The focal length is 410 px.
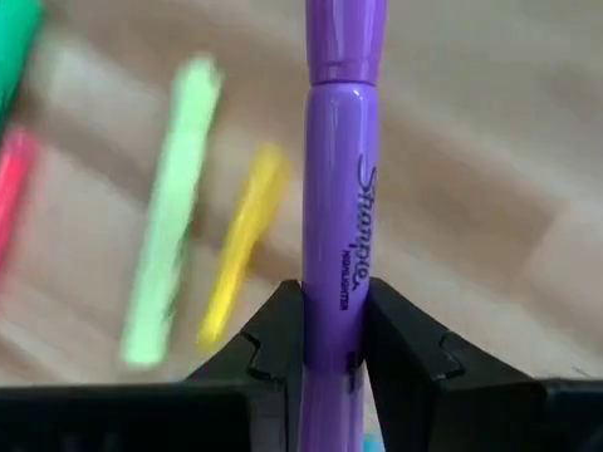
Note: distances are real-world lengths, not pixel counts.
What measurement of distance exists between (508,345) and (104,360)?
170 mm

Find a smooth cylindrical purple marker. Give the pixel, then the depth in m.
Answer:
(336,188), 0.094 m

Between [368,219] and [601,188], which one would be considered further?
[601,188]

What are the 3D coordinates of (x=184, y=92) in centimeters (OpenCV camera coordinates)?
(-4.5, -5.2, 15.8)

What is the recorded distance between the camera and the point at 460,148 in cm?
16.0

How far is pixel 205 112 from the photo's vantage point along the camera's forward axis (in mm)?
162

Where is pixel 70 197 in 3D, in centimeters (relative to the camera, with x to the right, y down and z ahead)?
(-10.1, -1.2, 17.7)

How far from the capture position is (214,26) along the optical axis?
0.549 feet

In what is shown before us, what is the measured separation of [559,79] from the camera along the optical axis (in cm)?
15.5

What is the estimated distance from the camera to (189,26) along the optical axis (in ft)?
0.55

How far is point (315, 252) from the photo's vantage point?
9.6 centimetres

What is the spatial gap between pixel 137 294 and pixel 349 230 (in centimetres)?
10.3

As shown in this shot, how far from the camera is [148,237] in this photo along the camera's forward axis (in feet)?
0.52

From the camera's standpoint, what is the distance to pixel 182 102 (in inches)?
6.19

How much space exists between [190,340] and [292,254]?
58 millimetres

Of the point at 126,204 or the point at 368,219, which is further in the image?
the point at 126,204

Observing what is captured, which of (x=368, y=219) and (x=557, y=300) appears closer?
(x=368, y=219)
